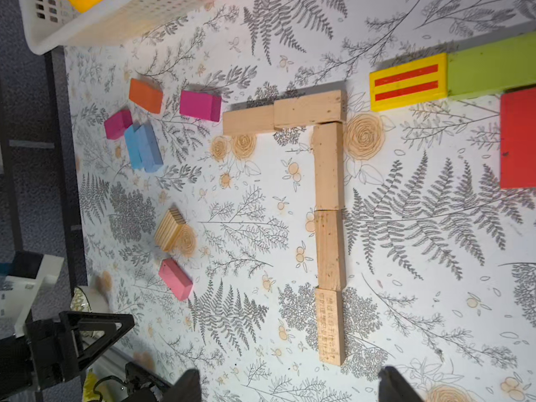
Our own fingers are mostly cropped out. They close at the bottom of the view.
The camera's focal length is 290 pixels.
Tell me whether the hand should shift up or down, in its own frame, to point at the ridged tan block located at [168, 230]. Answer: down
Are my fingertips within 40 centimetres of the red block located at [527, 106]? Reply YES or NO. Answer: YES
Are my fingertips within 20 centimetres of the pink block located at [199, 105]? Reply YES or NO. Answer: NO
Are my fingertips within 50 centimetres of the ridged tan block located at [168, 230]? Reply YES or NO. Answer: YES
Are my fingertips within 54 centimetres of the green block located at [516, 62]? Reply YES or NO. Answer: YES
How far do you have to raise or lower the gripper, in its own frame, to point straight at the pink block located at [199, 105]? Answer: up by 5.0 centimetres
